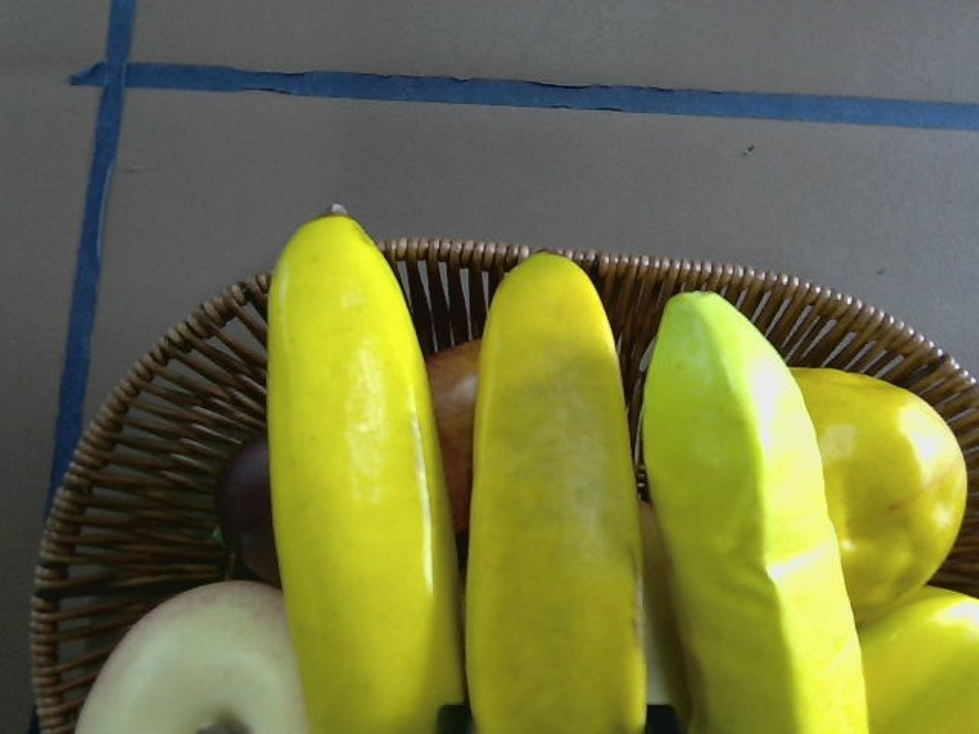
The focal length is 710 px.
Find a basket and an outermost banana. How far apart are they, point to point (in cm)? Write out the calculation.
Basket: pixel (127, 542), depth ~ 22.9 cm
Outermost banana: pixel (361, 520), depth ~ 15.1 cm
Gap in the image plane ~ 9.3 cm
Depth gap = 22.9 - 15.1 = 7.8 cm
Distance = sqrt(gap in the image plane**2 + depth gap**2) = sqrt(9.3**2 + 7.8**2) = 12.1 cm
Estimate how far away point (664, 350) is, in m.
0.154
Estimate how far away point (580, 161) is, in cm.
26.4
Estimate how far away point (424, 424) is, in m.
0.165
